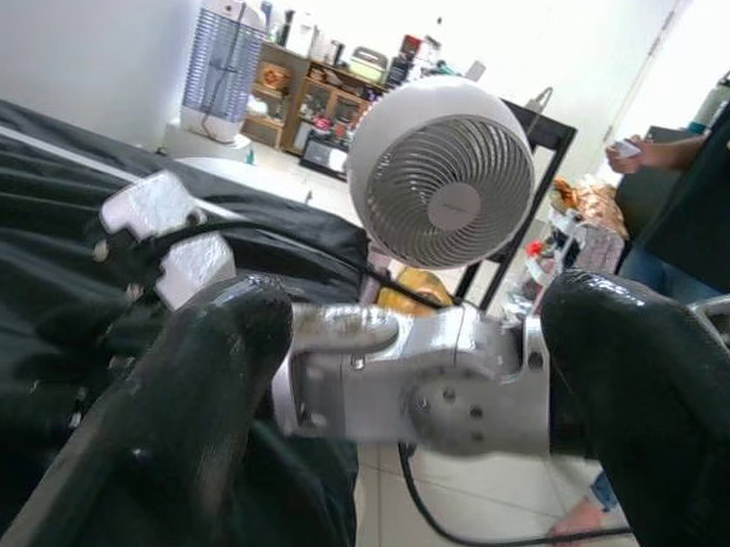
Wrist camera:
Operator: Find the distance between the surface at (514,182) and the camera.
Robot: It's roughly 64.4 centimetres from the lens.
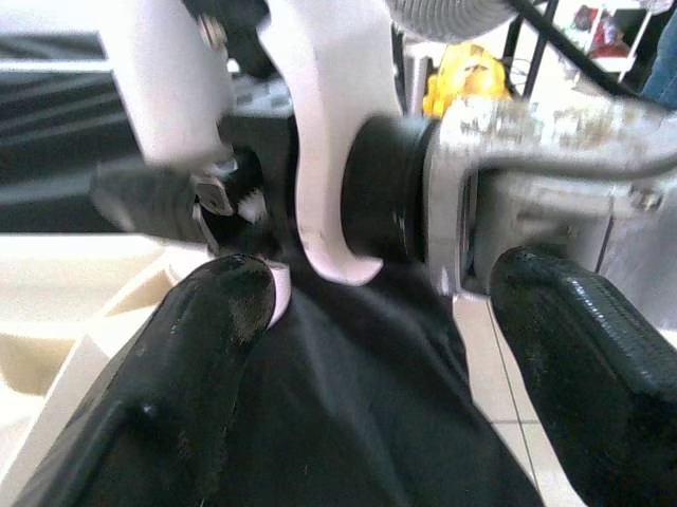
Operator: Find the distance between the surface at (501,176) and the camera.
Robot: It's roughly 9.5 centimetres from the lens.
